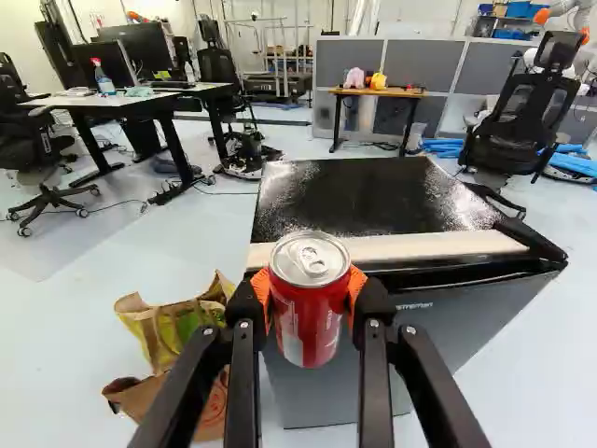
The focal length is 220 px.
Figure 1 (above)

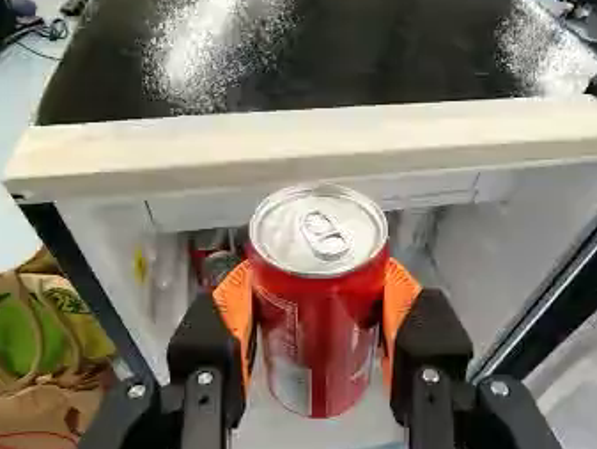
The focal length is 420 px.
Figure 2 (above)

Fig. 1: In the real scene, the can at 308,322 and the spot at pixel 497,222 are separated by 0.404 m, point to point.
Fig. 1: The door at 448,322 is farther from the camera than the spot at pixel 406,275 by 0.062 m.
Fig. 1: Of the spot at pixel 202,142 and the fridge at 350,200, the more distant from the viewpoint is the spot at pixel 202,142.
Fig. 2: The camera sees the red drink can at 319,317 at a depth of 0.160 m.
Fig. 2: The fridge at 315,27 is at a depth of 0.379 m.
